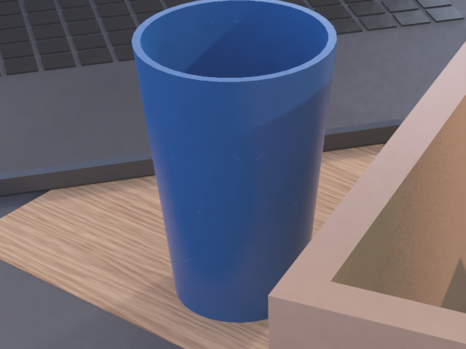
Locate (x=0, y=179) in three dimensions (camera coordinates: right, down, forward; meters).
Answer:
(-0.103, 0.002, 0.634)

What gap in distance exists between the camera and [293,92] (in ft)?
1.639

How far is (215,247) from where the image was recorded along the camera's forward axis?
533mm

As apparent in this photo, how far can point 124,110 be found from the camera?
685mm

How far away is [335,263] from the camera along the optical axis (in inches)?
14.54

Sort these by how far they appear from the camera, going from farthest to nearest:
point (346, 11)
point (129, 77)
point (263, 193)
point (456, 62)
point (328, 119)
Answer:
point (346, 11), point (129, 77), point (328, 119), point (263, 193), point (456, 62)

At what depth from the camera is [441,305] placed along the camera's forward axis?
47.7cm

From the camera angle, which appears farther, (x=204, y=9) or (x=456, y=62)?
(x=204, y=9)

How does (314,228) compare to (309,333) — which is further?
(314,228)

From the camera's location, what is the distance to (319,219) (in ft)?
2.026

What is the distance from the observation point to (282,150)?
511 mm

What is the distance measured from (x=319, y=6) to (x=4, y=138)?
8.29 inches

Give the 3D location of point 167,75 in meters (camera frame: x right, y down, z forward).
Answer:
(-0.023, -0.034, 0.498)

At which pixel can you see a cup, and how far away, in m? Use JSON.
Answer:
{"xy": [235, 142], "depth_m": 0.504}

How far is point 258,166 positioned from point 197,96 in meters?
0.036

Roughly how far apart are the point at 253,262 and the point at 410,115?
11.9 centimetres

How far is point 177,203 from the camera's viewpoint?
531mm

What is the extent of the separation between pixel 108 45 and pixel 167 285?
0.210m
